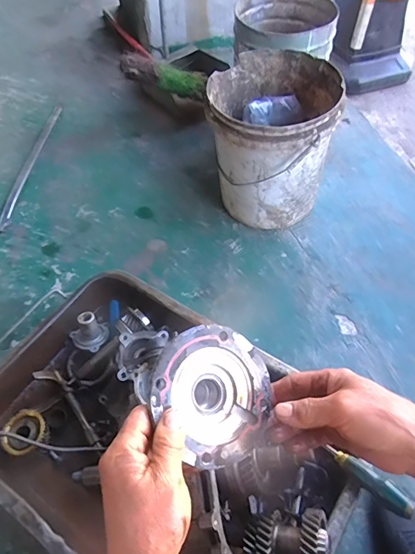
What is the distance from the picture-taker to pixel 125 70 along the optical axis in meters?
1.482

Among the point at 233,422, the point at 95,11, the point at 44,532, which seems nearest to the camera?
the point at 233,422

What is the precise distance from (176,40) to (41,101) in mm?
521

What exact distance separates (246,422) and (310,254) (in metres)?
0.721

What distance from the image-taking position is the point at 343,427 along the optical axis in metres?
0.331

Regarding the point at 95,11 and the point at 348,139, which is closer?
the point at 348,139

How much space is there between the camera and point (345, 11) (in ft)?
4.785

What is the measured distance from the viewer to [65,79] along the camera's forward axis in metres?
1.495

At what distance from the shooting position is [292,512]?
697 mm

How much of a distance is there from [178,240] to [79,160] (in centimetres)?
44.2

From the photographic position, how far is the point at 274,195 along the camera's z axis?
973 mm

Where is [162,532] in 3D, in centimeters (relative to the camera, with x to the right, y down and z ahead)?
(-2.9, 16.4, 26.9)

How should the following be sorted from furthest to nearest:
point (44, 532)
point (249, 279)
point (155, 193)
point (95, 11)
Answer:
point (95, 11)
point (155, 193)
point (249, 279)
point (44, 532)

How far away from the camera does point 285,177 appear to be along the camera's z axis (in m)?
0.922

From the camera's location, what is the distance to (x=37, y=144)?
1.294m

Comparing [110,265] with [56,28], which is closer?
[110,265]

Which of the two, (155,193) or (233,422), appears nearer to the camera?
(233,422)

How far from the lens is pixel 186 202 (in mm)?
1129

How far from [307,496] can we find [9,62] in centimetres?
175.0

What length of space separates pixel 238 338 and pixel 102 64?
57.81 inches

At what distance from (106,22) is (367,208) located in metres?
1.286

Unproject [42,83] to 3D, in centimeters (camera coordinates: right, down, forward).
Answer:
(-58.2, -68.3, 149.1)

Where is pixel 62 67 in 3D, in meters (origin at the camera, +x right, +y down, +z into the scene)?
(-0.529, -0.764, 1.544)
